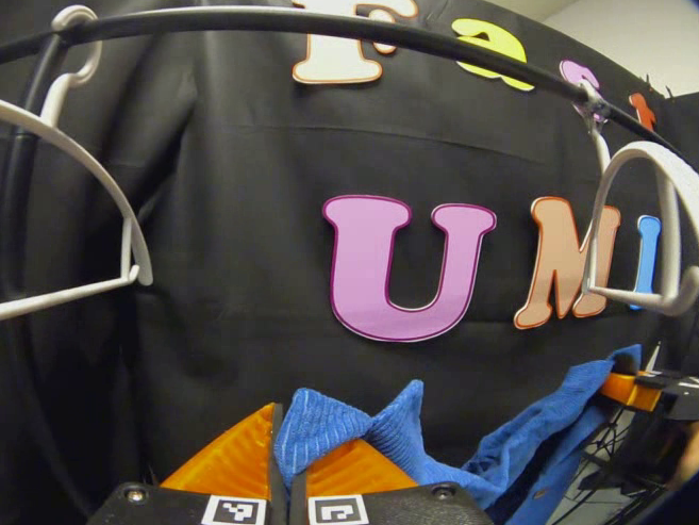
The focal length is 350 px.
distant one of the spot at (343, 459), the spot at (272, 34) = spot at (272, 34)
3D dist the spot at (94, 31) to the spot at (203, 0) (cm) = 69.6
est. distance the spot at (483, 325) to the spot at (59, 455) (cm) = 66.7
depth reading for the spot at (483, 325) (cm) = 62.3
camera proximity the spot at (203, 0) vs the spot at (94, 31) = spot at (94, 31)
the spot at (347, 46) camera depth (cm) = 54.0
